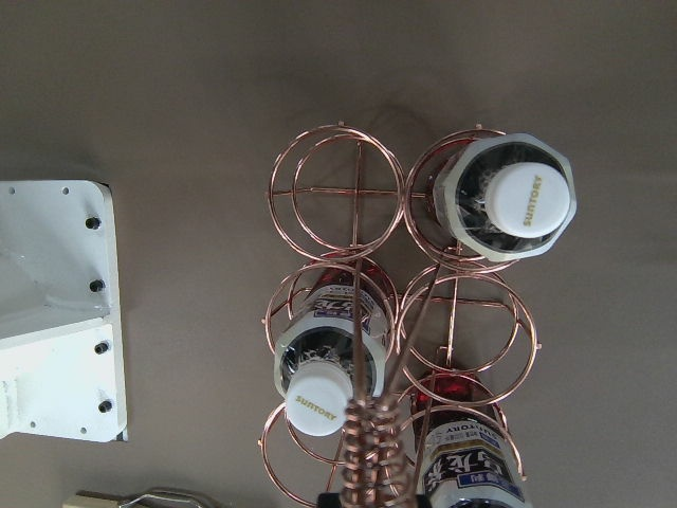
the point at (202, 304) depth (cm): 45.8
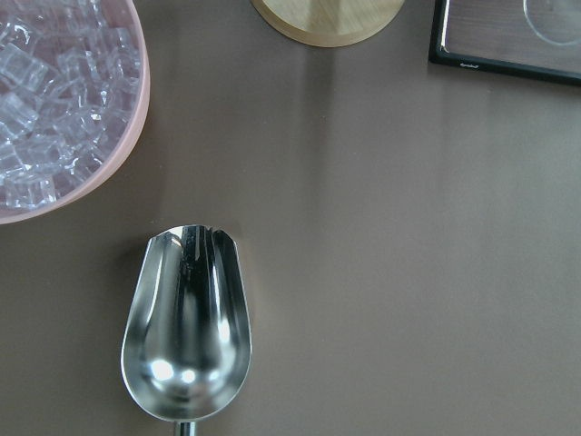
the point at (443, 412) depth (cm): 36.1
